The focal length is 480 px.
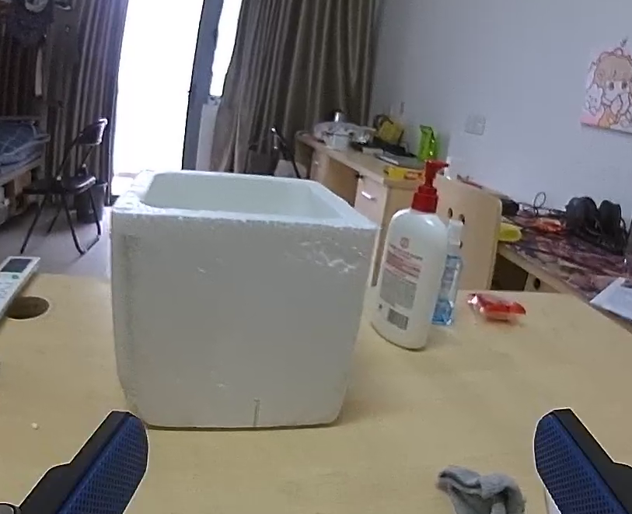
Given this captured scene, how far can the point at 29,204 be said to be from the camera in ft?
9.892

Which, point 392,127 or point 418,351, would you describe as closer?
point 418,351

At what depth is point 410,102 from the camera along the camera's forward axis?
294.4cm

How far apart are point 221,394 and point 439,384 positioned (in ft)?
0.727

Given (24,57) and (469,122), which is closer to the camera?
(469,122)

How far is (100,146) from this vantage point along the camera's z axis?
3.353m

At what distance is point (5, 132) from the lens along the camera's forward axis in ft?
9.053

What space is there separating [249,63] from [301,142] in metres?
0.751

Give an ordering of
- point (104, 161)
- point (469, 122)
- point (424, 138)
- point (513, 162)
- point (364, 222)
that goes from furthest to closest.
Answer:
1. point (104, 161)
2. point (424, 138)
3. point (469, 122)
4. point (513, 162)
5. point (364, 222)

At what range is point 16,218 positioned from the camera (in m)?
2.936

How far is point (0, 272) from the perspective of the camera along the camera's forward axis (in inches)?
19.31

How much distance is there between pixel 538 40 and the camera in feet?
5.592

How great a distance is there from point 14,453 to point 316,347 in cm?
23.4

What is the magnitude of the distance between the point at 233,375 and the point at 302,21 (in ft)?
11.865

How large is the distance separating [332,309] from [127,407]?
0.180 metres

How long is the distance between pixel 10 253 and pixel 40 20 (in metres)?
1.385

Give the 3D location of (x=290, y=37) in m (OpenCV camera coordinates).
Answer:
(-0.211, -1.691, 3.424)

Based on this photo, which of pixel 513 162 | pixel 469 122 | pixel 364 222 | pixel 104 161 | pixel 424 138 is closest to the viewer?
pixel 364 222

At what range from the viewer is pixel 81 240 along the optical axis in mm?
2759

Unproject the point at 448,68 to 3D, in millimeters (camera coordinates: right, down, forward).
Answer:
(725, -1056, 2458)

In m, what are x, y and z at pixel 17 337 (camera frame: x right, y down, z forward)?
(-0.295, 0.075, 0.401)

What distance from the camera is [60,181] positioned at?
247.7 centimetres

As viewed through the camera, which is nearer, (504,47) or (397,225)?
(397,225)
